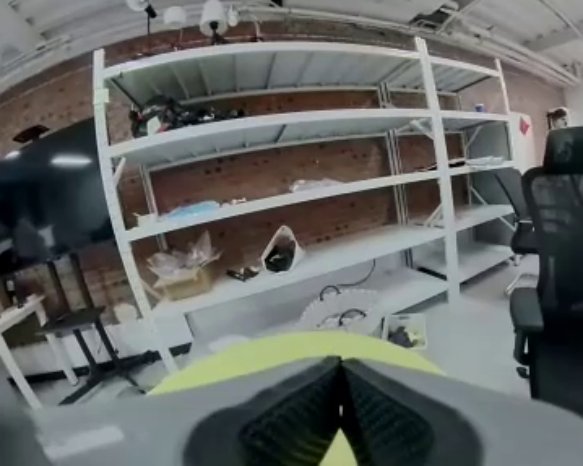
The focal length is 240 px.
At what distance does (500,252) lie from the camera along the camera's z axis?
1831 millimetres

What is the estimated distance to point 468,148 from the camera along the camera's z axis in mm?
2131

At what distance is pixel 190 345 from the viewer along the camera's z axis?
186.6cm

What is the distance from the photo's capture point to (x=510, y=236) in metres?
1.858

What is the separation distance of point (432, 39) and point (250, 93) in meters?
2.145

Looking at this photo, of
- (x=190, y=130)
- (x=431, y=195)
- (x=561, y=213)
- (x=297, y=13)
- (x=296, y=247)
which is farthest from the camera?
(x=431, y=195)

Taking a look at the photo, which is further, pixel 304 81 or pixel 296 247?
pixel 304 81

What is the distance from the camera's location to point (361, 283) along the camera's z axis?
203.1cm

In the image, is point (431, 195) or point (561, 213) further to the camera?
point (431, 195)

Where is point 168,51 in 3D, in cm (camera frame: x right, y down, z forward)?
(-102.0, -140.8, 164.5)

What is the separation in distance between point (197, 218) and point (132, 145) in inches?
19.30

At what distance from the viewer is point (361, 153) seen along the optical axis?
2.027 meters

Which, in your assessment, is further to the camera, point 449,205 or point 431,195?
point 431,195

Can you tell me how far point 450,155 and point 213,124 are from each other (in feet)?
7.471

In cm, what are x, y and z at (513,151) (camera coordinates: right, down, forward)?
(199.6, -78.0, 163.0)

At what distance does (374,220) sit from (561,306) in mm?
1644

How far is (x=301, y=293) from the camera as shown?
2038mm

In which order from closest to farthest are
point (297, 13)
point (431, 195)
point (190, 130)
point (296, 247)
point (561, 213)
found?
point (561, 213)
point (190, 130)
point (296, 247)
point (297, 13)
point (431, 195)

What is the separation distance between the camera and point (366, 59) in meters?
1.407

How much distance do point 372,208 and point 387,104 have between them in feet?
3.137

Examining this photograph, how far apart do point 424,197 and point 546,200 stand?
167.2 cm

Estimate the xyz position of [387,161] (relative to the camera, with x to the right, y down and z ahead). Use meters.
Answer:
(0.861, -0.666, 2.086)

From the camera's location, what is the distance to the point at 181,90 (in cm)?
150.5
